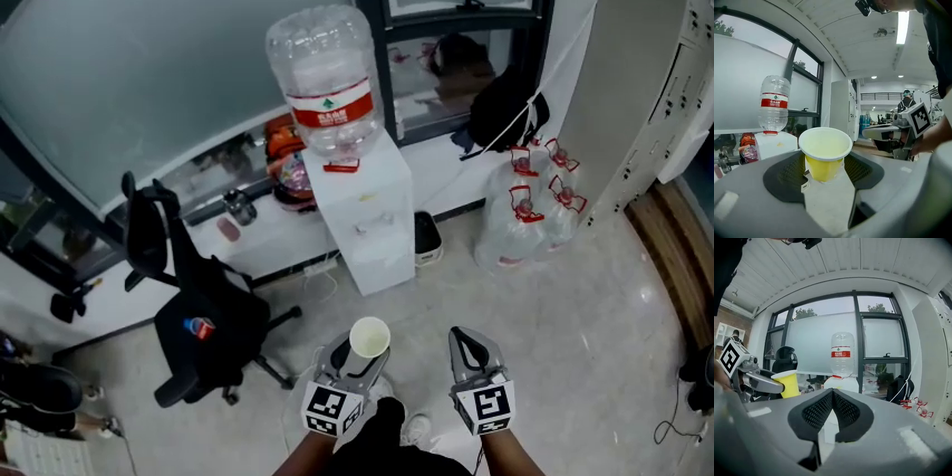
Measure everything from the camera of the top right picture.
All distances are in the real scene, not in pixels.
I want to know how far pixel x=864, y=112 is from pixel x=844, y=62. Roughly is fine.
4.6 meters
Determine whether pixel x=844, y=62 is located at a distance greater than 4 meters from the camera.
no
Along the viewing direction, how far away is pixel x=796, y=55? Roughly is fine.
0.9 meters
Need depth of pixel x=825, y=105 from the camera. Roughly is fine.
1.5 meters
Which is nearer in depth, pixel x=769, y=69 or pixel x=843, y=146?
pixel x=843, y=146
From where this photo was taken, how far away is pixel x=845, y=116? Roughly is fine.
1.4 meters
